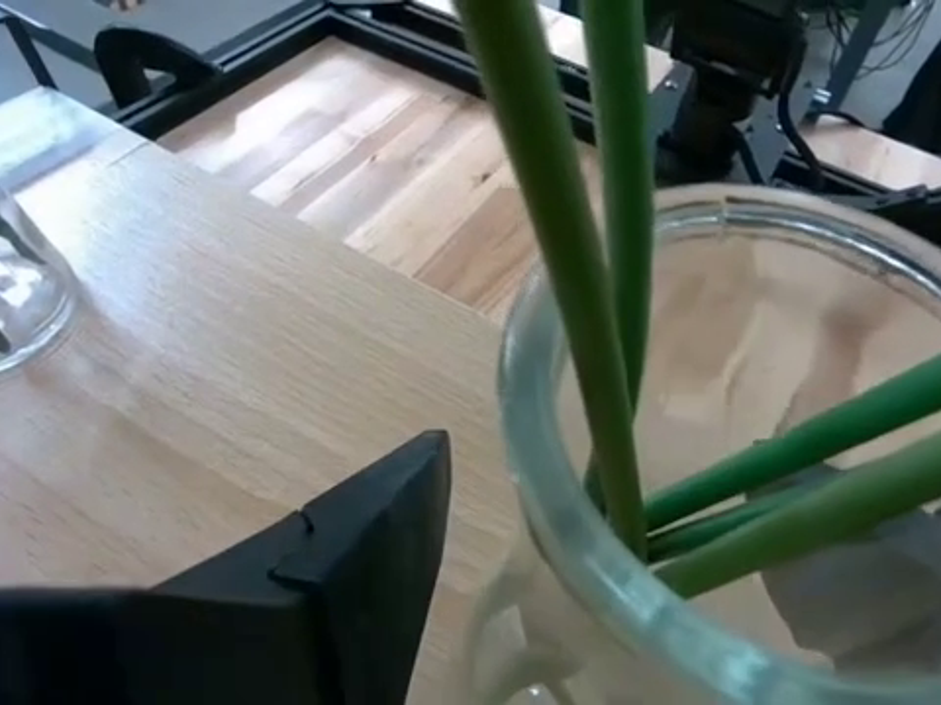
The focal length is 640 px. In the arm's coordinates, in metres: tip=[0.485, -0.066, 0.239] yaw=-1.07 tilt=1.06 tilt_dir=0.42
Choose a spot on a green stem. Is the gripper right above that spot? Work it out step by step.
Green stem: pixel (820, 439)
Spot straight below the gripper: (549, 618)
Error right in the image ~ 0.021 m
Error up in the image ~ -0.012 m (measured parallel to the ground, though from here the point appears above the landing spot)
Image right, in the arm's axes = (cos(yaw), sin(yaw)) = (cos(-1.07), sin(-1.07)) = (0.480, -0.877)
Image up, in the arm's axes = (-sin(yaw), cos(yaw)) = (0.877, 0.480)
Move = error right * image right + error up * image up = 0.021 * (0.480, -0.877) + (-0.012) * (0.877, 0.480) = (0.000, -0.024) m
New position = tip + move = (0.485, -0.066) + (0.000, -0.024) = (0.485, -0.090) m
Distance to move = sqrt(0.000**2 + (-0.024)**2) = 0.024 m
Lined up (within 0.02 m)? 0.024 >= 0.02, so no
